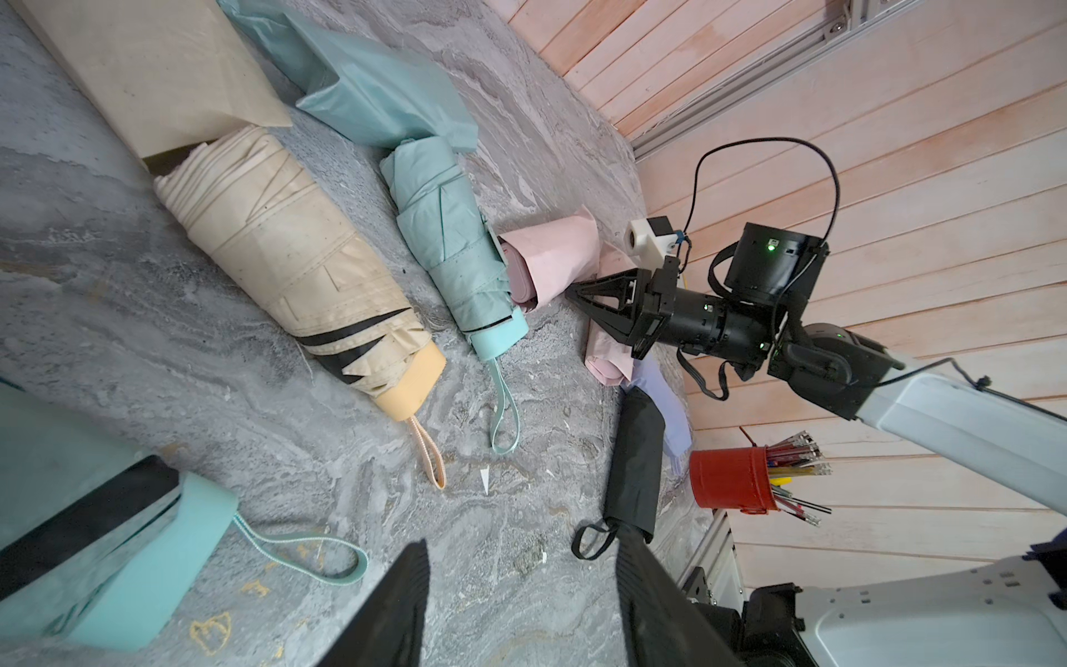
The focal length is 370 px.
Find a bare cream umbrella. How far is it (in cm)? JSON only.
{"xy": [250, 204], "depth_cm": 16.5}
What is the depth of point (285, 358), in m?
0.201
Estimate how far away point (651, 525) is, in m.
0.387
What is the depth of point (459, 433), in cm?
27.8
